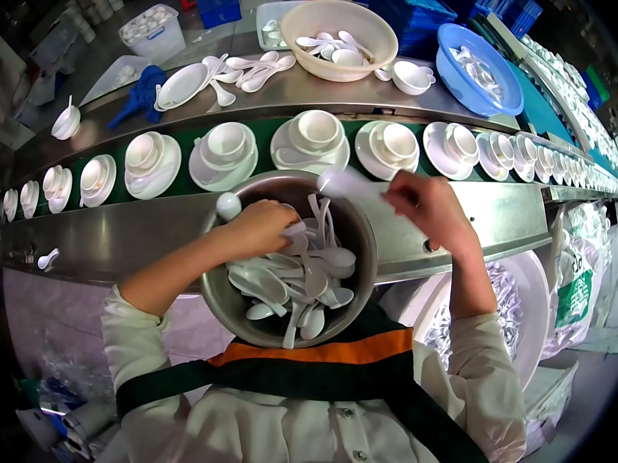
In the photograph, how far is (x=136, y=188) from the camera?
43.9 cm

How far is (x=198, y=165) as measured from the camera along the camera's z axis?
0.453m

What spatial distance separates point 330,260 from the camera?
1.119 feet

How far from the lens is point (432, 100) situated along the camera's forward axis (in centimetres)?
51.1

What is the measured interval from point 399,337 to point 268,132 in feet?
1.587

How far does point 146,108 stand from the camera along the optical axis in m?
0.441

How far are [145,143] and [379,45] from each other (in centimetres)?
62.3

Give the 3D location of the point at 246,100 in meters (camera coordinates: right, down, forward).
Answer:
(-0.139, -0.298, 0.467)

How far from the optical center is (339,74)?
0.443 meters

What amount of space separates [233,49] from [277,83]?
5.629ft

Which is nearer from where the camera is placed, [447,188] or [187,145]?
[447,188]

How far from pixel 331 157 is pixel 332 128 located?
0.204 feet

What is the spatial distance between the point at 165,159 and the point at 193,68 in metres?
0.246

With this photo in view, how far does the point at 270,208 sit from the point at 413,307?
2.215ft

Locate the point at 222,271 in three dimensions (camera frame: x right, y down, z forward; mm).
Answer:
(-139, 66, 362)

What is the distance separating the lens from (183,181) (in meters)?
0.452

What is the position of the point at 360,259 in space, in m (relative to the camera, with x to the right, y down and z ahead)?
(0.075, 0.042, 0.341)

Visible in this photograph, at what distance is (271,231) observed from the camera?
29.9 cm

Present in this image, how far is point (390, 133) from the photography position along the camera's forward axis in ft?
1.423
